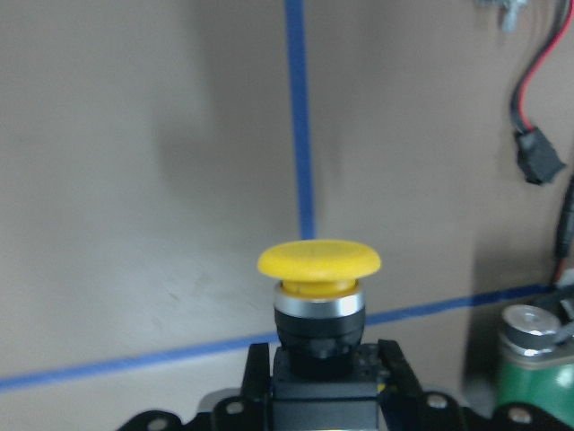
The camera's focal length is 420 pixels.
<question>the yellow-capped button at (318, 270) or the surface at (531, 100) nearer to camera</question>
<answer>The yellow-capped button at (318, 270)</answer>
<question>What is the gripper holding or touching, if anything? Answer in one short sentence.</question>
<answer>The gripper appears to be holding a push button with a mushroom-shaped cap.</answer>
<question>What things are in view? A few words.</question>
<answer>push button, gripper, blue lines, wires with connector, green cylinder</answer>
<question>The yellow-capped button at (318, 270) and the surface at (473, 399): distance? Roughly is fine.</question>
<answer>28 cm</answer>
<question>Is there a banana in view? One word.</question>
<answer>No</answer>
